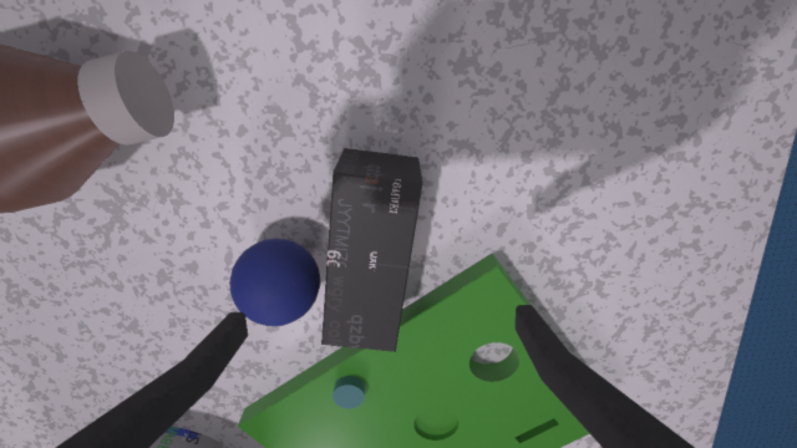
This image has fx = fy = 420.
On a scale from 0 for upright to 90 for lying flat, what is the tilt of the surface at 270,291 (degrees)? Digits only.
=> 68
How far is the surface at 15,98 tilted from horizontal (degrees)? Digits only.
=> 36
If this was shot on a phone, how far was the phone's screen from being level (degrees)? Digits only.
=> 24
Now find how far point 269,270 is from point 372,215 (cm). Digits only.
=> 5
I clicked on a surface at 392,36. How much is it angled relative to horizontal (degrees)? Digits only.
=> 0
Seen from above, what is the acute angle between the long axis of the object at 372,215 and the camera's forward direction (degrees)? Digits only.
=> 8
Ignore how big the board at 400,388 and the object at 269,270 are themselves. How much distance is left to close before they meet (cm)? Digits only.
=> 4
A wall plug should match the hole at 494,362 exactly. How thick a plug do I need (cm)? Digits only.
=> 3
